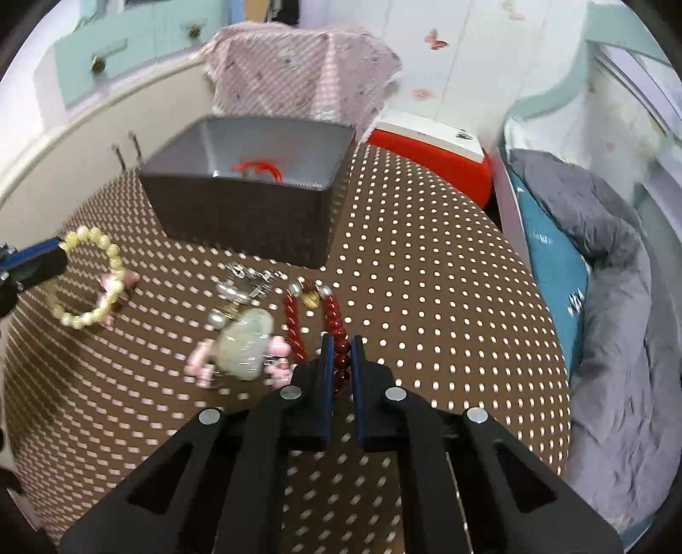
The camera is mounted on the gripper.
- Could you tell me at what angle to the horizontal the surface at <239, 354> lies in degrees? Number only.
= 12
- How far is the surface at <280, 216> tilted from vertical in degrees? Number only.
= 5
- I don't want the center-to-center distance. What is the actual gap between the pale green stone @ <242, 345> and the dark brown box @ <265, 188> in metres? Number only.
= 0.042
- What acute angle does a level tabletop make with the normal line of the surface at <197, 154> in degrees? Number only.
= 1
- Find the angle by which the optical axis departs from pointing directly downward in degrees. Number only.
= 36
